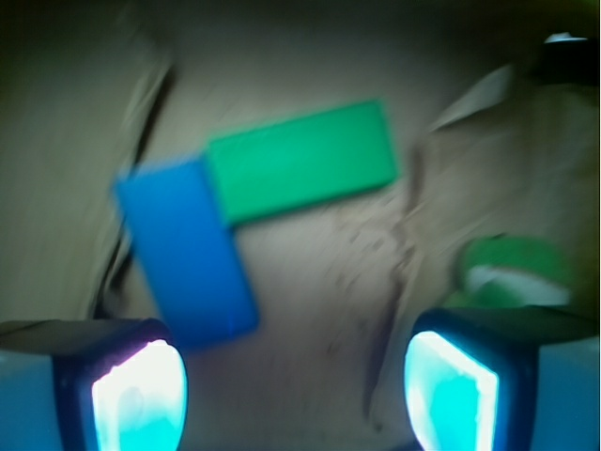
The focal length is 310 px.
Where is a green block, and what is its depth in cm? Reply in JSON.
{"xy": [300, 163], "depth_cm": 9.8}
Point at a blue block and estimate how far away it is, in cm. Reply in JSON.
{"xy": [186, 252], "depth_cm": 9.5}
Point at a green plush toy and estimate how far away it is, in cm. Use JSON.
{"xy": [512, 272], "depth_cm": 8.7}
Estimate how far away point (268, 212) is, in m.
0.10
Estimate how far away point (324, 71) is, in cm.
11.6
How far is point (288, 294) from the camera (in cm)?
11.2
